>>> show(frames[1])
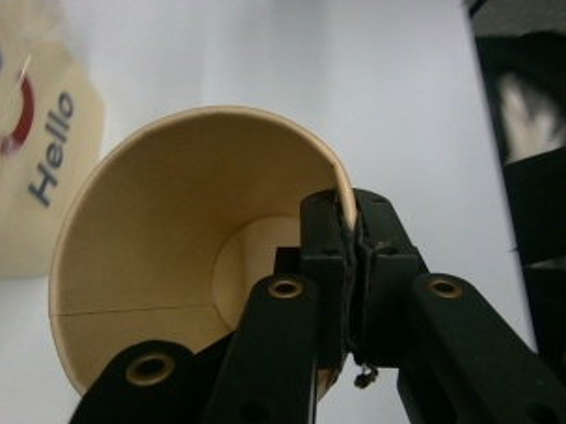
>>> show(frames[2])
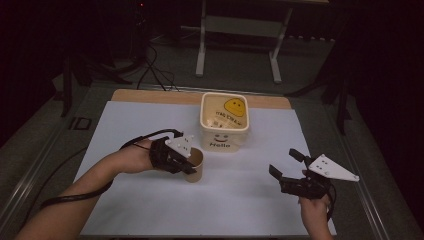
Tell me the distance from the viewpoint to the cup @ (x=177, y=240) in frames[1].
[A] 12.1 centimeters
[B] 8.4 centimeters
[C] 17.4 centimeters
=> C
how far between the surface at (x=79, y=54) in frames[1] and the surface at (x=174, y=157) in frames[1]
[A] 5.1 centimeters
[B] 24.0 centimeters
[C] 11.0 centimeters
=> B
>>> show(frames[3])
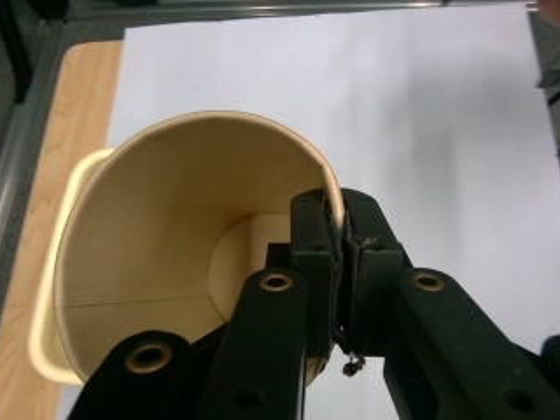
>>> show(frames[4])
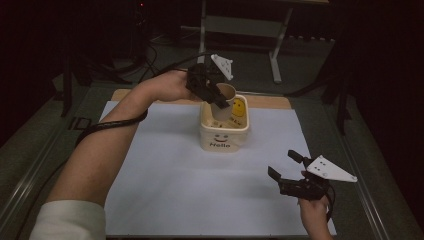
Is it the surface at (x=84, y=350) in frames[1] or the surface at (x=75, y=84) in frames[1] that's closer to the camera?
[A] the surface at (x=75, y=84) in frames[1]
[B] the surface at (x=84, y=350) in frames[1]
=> B
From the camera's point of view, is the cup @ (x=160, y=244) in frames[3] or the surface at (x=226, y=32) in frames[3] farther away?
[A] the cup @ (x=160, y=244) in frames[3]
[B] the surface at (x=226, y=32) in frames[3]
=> B
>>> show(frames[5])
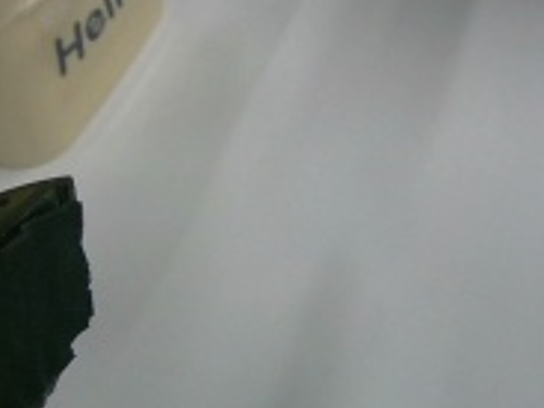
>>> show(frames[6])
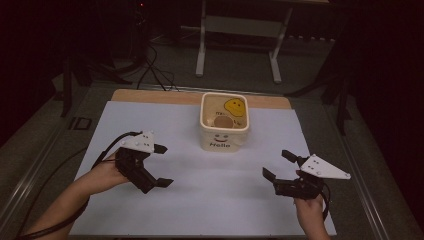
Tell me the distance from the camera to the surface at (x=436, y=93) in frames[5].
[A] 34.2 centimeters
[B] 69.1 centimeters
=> A
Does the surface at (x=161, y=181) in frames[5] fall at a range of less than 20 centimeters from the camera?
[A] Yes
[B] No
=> B
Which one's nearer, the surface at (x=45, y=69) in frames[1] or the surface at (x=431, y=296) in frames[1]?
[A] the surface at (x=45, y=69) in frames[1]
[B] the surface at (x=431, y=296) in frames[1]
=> B
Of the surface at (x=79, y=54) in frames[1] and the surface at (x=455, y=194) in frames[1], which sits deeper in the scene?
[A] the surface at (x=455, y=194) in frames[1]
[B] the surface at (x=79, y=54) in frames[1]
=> B
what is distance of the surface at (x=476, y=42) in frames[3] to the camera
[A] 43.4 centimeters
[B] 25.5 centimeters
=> A
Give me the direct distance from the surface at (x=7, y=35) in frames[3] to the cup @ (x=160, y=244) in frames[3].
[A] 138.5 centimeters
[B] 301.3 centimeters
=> A
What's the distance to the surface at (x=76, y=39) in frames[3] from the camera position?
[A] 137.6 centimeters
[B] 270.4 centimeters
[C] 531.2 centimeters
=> A
